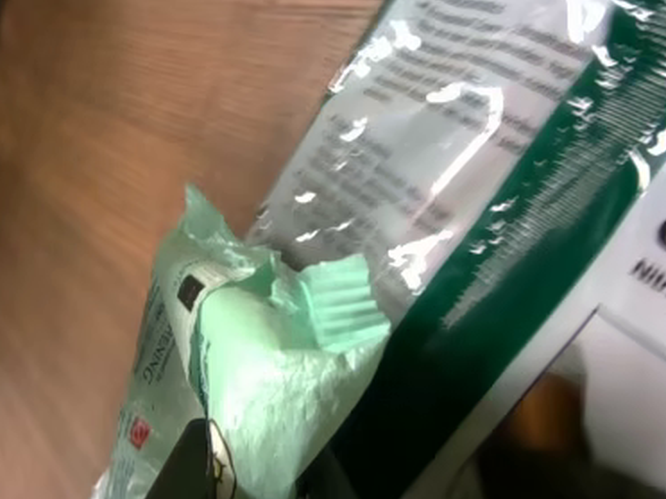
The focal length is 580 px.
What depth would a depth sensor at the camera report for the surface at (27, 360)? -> Estimated at 9.7in.
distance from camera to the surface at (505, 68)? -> Somewhere near 4.4in.
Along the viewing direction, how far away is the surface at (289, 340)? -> The surface at (289, 340) sits about 3.5in away.
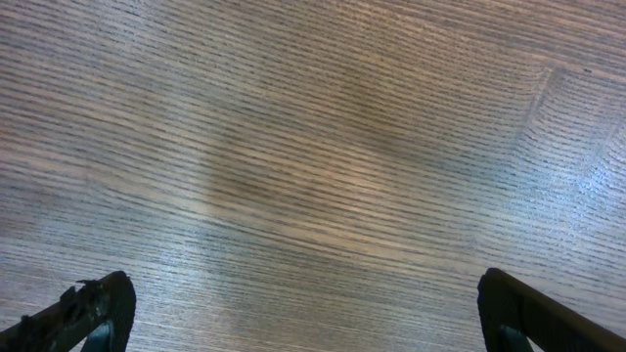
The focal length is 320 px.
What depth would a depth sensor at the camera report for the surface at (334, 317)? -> Estimated at 5.9in.
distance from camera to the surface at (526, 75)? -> Somewhere near 4.9in.
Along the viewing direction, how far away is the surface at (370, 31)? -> The surface at (370, 31) sits about 4.6in away.
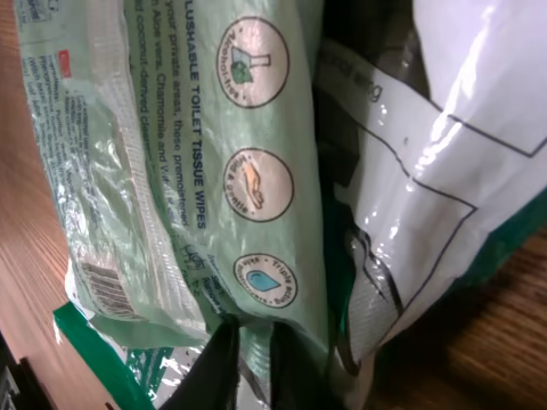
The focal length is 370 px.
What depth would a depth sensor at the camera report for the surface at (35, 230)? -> Estimated at 10.6in.
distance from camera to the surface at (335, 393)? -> Somewhere near 2.9in.
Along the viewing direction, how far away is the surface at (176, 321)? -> The surface at (176, 321) sits about 3.7in away.
